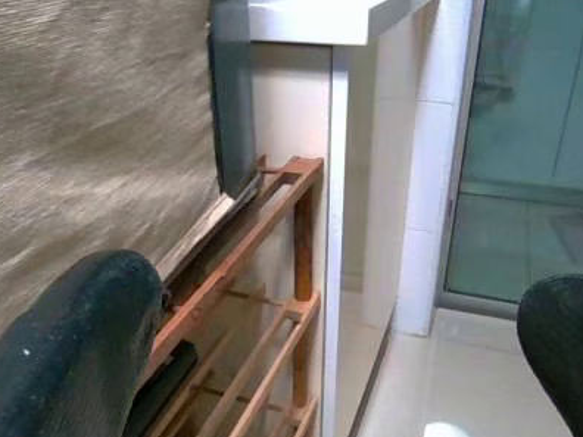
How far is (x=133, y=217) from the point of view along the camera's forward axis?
0.337 meters

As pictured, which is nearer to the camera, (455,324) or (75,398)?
(75,398)

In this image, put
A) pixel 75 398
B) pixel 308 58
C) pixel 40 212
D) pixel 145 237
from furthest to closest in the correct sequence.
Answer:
pixel 308 58
pixel 145 237
pixel 40 212
pixel 75 398

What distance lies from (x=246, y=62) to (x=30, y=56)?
0.243 meters

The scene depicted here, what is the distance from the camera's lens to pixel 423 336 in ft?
3.969

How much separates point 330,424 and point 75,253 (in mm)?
623

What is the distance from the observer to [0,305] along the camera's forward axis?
253mm

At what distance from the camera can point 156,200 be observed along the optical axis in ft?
1.179

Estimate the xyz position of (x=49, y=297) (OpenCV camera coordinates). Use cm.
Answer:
(-3.2, 1.1, 7.7)

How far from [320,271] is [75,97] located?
45.8 centimetres

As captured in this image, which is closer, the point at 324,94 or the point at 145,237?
the point at 145,237

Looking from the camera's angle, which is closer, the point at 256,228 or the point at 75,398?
the point at 75,398

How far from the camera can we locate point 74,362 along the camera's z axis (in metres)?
0.068

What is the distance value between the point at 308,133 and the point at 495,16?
672mm

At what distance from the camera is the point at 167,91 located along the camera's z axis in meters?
0.358

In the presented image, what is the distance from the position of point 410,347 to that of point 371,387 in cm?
13.9

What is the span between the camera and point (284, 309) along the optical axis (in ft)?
2.257

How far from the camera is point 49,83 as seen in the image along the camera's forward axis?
26.4 centimetres

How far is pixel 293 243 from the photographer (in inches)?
26.55

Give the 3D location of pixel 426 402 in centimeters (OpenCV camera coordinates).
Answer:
(24.8, 34.0, 106.8)

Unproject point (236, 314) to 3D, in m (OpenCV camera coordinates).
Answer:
(-0.066, 0.113, 0.690)

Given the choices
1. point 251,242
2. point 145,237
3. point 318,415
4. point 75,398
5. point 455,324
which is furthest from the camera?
point 455,324

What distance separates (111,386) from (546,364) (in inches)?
2.63
